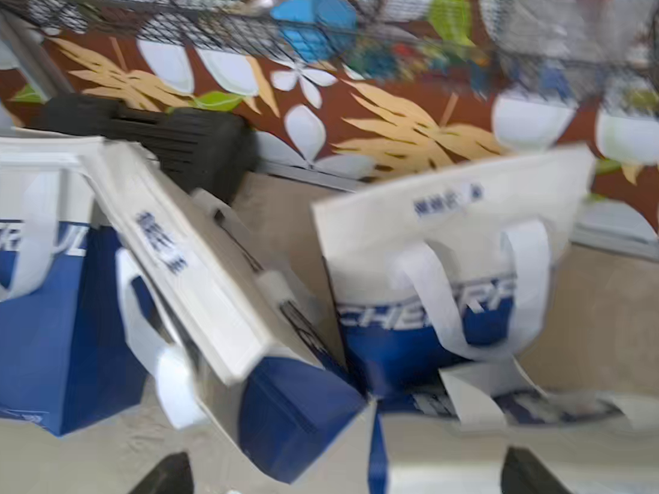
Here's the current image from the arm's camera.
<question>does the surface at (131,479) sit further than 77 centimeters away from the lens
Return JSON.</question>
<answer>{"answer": false}</answer>
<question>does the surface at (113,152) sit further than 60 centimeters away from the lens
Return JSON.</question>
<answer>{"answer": false}</answer>
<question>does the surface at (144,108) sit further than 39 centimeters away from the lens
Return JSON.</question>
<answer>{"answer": true}</answer>
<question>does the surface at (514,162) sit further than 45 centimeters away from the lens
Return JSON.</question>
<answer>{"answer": false}</answer>
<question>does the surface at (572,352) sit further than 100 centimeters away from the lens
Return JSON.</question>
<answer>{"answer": false}</answer>
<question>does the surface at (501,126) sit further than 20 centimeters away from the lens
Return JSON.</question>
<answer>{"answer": true}</answer>
